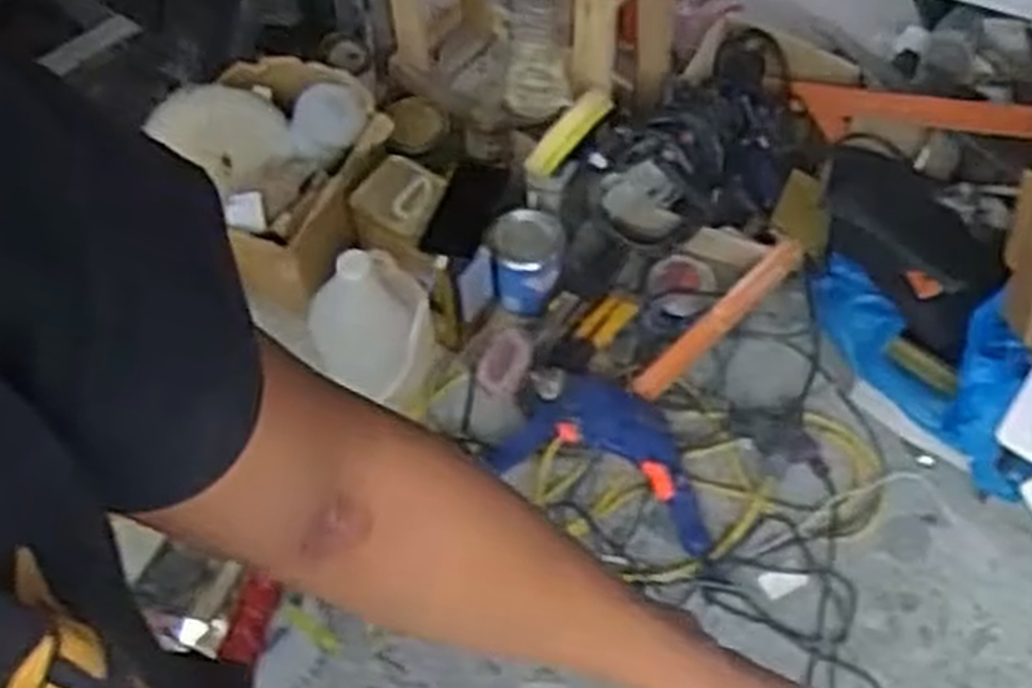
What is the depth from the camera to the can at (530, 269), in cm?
169.8
